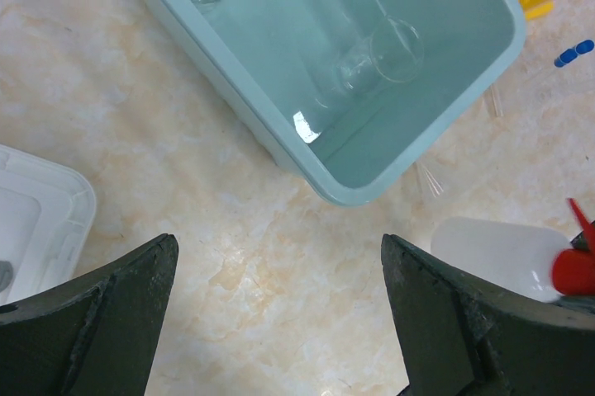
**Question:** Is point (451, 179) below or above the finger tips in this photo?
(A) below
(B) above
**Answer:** B

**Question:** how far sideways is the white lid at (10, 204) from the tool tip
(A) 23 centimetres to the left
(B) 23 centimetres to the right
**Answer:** A

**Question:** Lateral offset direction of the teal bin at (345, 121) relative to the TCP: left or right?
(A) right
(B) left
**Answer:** A

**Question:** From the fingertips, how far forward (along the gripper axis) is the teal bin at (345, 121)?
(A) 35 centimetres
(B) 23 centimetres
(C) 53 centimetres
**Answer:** B

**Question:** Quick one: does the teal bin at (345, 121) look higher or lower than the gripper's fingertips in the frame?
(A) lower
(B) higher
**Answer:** B

